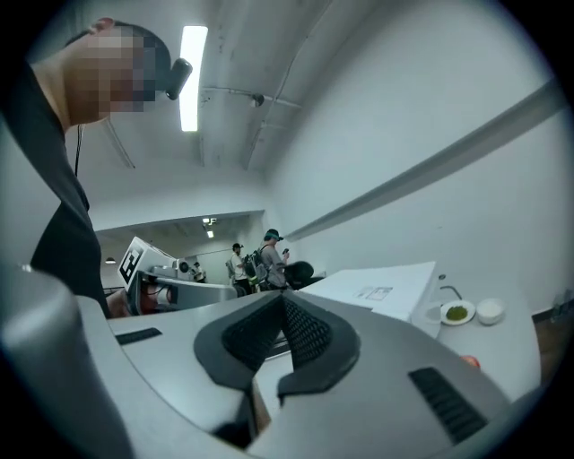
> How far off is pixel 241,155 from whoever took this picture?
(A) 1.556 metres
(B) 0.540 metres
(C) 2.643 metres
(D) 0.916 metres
C
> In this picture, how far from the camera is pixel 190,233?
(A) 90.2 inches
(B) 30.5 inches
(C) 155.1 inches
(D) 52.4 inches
C
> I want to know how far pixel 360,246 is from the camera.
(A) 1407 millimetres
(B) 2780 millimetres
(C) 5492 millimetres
A
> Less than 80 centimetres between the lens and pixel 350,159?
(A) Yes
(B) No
B
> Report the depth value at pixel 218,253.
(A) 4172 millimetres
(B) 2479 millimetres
A
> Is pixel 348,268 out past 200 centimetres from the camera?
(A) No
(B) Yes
A
